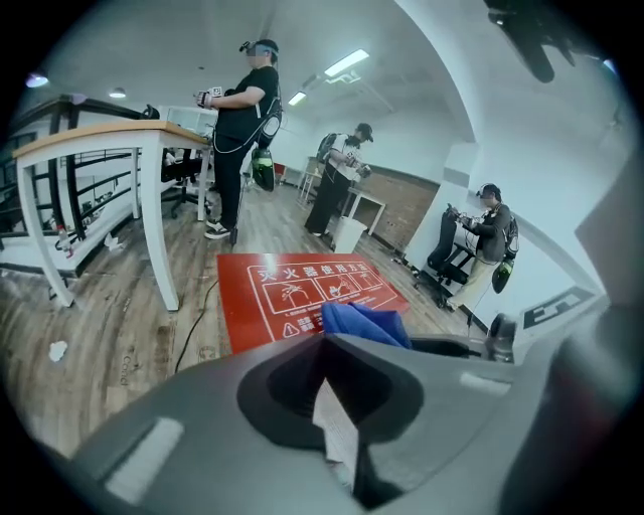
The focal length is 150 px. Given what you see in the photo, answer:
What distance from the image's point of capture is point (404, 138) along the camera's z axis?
223.7cm

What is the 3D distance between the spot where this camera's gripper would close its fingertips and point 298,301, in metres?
0.100

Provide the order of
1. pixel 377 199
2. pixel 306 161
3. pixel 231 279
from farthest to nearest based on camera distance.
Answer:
pixel 306 161 → pixel 377 199 → pixel 231 279

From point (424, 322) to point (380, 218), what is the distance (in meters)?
2.249

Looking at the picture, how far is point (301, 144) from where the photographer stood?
4.857 m

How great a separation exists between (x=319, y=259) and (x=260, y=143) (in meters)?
1.323

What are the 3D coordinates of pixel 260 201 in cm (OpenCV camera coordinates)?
(-112.6, -101.1, 246.3)

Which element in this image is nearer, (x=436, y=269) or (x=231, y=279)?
(x=231, y=279)

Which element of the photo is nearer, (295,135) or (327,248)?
(327,248)

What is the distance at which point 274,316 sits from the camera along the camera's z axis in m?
0.167

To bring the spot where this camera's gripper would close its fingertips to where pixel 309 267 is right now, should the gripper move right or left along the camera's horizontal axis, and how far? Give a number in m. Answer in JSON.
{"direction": "left", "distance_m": 0.035}

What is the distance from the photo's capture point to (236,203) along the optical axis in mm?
1126

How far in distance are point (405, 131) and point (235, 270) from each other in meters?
3.586

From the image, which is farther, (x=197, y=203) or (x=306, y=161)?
(x=306, y=161)

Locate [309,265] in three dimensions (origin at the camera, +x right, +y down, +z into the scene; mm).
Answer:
(-27, 11, 279)

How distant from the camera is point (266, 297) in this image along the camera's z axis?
184 mm

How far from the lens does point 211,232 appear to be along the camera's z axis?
3.560 ft

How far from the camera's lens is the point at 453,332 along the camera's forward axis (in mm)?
1170

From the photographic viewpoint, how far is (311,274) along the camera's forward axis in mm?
260

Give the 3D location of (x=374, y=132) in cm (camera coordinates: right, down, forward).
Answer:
(114.3, -286.8, 274.5)

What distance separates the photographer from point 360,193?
2392mm

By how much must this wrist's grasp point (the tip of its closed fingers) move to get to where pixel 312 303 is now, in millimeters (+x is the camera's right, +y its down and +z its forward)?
(-24, 9, 98)

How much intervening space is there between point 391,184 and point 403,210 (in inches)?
24.18

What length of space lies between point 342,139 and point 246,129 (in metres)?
1.042

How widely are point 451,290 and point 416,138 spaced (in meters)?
2.639

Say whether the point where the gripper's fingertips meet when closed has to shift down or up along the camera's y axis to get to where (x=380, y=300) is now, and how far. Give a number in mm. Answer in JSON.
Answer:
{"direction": "down", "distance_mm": 28}

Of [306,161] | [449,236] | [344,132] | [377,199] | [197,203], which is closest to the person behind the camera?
[197,203]
